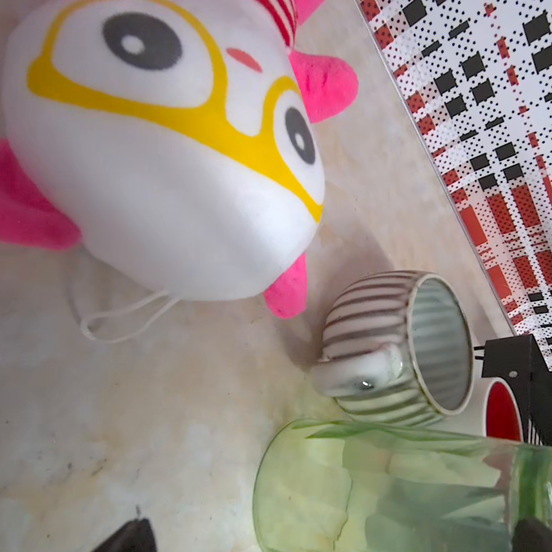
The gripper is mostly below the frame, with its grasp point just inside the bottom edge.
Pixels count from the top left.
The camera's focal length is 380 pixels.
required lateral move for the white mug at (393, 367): right
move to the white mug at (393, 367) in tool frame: 0.034 m right, 0.021 m down, 0.108 m forward
